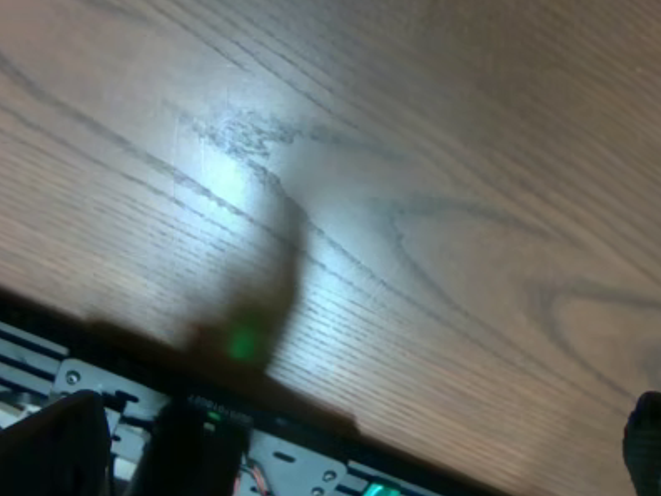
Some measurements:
**I want to know how far point <641, 319> is from the camera.
(1) 49.6 cm (2) 34.0 cm**
2

**Has point <374, 259> got more than 50 cm of space between it and the camera?
(1) No (2) Yes**
1

**Which is further off, point <603, 234> or point <424, 404>?
(1) point <603, 234> (2) point <424, 404>**
2

**dist point <322, 248> to point <374, 259>?
(1) 3.2 cm (2) 0.9 cm (3) 1.7 cm**
1

**Looking at this photo, what's the depth of point <322, 248>?
(1) 22.4 cm (2) 32.9 cm (3) 15.3 cm**
2

**what is distance of point <621, 231> to the camera
(1) 31.1 cm (2) 63.4 cm (3) 129.2 cm**
1

**What's the depth of point <30, 221> in this frame?
(1) 48.0 cm (2) 69.4 cm (3) 100.3 cm (4) 33.2 cm**
4

